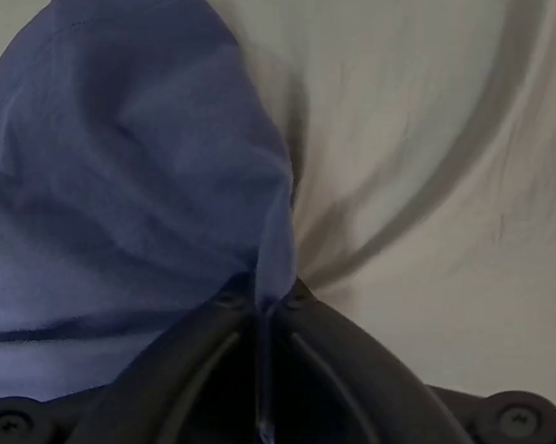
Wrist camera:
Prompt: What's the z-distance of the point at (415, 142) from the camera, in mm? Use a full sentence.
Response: Seen from the camera, the point at (415, 142) lies at a depth of 104 millimetres.

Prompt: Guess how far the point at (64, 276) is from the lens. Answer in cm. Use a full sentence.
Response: In this image, the depth of the point at (64, 276) is roughly 13 centimetres.

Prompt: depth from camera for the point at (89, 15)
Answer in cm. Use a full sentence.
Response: From where the picture was taken, the point at (89, 15) is about 11 centimetres away.

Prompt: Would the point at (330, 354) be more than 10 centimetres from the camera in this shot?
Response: nope

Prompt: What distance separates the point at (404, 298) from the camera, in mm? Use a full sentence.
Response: Relative to the camera, the point at (404, 298) sits at a depth of 102 millimetres.

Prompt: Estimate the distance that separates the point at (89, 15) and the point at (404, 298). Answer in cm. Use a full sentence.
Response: The estimated distance from the point at (404, 298) to the point at (89, 15) is 15 centimetres.

